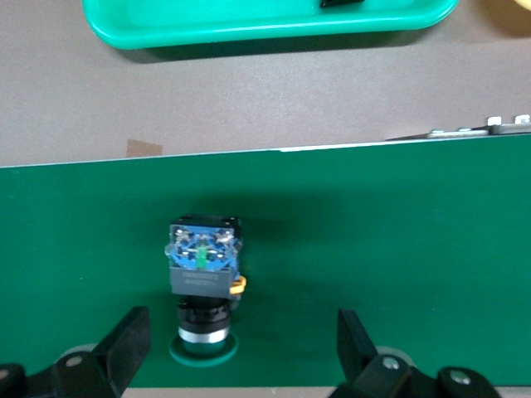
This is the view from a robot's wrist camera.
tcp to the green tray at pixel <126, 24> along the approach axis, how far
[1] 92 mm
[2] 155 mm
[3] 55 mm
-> [1] 92 mm
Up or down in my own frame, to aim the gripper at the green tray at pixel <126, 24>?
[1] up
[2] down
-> [1] up
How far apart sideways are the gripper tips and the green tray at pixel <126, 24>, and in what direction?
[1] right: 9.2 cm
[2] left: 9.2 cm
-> [2] left: 9.2 cm
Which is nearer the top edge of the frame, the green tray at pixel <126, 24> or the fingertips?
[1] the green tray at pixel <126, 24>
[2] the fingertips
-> [1] the green tray at pixel <126, 24>
